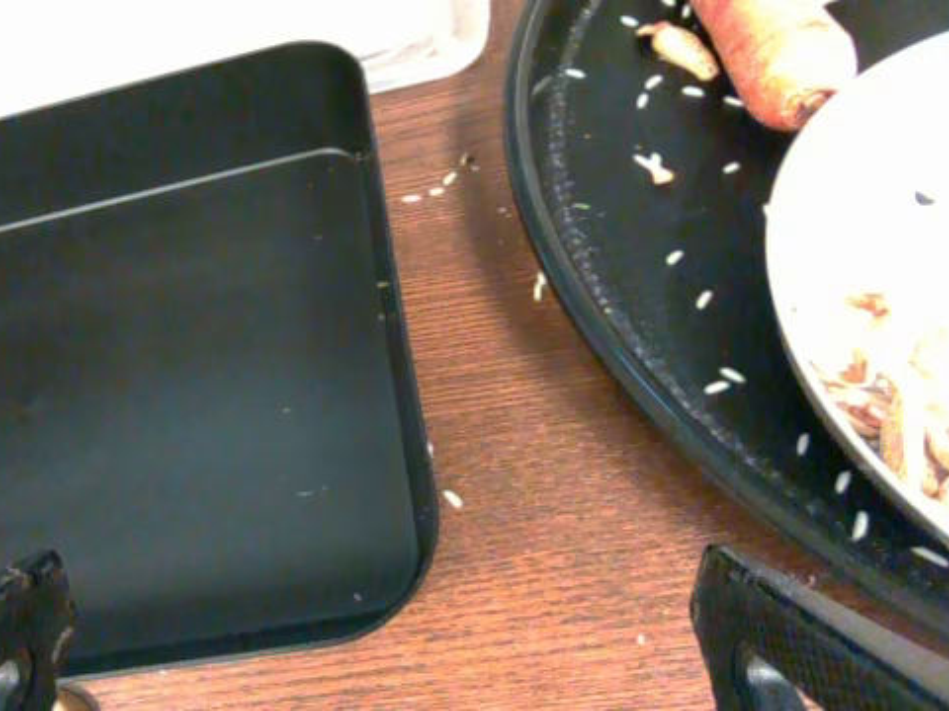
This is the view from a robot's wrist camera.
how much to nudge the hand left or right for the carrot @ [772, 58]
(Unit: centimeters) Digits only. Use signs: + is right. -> 11.7
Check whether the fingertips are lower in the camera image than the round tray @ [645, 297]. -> yes
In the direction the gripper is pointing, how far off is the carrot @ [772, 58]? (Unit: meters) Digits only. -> 0.142
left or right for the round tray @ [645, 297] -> right
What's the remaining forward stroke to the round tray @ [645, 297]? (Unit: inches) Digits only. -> 4.3
